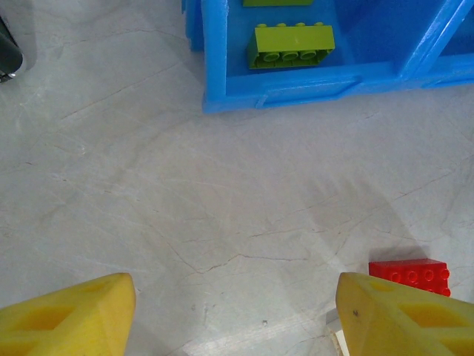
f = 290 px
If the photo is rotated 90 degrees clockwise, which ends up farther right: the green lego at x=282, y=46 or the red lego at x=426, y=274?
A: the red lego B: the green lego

B

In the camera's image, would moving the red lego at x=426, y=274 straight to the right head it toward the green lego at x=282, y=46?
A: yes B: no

B

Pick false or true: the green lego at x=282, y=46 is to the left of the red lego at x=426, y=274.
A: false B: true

B

